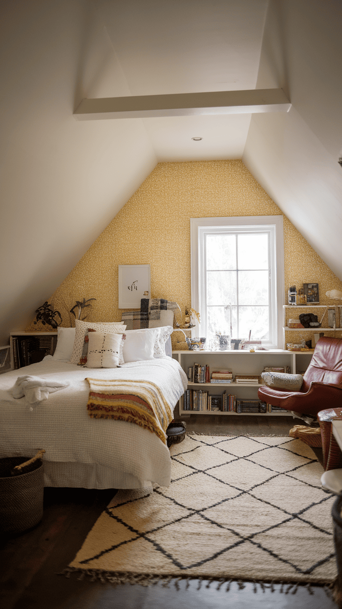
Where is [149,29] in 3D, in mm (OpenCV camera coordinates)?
(-126, -1648, 2488)

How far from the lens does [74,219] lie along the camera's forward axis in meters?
4.05

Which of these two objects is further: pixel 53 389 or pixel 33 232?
pixel 33 232

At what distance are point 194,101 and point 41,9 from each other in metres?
1.12

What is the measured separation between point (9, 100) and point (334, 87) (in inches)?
68.3

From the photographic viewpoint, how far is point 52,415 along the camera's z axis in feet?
8.30

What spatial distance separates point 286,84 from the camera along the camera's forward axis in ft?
8.89

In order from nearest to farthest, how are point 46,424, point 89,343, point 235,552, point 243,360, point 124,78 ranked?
point 235,552 < point 46,424 < point 124,78 < point 89,343 < point 243,360

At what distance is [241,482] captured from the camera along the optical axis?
283cm

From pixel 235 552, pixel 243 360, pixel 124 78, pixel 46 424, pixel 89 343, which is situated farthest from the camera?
pixel 243 360

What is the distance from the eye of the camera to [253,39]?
263cm

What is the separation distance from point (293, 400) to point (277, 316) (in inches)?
56.8

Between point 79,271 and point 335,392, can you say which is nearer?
point 335,392

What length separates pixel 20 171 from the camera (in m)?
2.88

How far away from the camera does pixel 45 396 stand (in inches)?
101

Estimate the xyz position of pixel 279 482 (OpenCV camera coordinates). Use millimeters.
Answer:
(741, 1209, 2834)

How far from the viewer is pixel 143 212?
497cm

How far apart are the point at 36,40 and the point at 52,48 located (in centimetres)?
15

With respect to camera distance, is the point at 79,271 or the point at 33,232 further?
the point at 79,271

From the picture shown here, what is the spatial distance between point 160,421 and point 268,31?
8.27 feet

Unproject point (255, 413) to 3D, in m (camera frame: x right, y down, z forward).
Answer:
(0.91, 1.17, 4.47)

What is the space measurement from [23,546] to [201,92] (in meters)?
2.97

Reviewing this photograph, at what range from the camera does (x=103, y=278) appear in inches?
198
